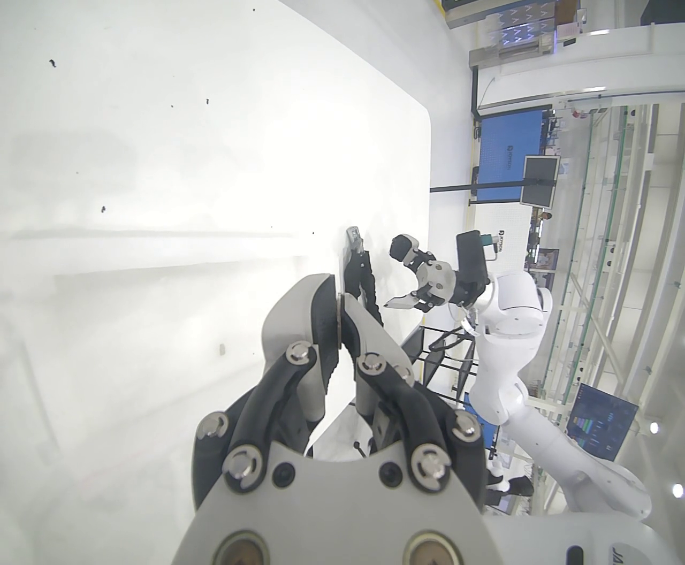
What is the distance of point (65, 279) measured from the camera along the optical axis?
0.520ft

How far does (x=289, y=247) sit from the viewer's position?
322mm

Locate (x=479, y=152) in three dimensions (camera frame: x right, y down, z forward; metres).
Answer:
(2.219, -2.238, 3.912)

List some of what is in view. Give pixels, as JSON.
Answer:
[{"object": "key", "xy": [340, 315]}]

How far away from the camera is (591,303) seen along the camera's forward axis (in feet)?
14.501

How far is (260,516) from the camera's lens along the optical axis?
5.0 centimetres

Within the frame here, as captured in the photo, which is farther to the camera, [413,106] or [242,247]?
[413,106]

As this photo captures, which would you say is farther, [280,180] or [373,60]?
[373,60]

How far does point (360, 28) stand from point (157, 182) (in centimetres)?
215.1

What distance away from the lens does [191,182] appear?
0.715ft

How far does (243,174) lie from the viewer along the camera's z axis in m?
0.257

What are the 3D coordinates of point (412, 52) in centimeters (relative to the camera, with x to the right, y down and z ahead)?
(65.4, -212.3, 212.3)

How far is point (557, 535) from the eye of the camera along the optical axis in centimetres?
34.6

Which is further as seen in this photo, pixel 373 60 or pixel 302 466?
pixel 373 60

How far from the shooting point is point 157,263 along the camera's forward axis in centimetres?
20.4

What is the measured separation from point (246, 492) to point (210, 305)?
0.215 meters

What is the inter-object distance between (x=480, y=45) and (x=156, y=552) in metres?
5.286

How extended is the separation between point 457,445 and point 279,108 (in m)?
0.343
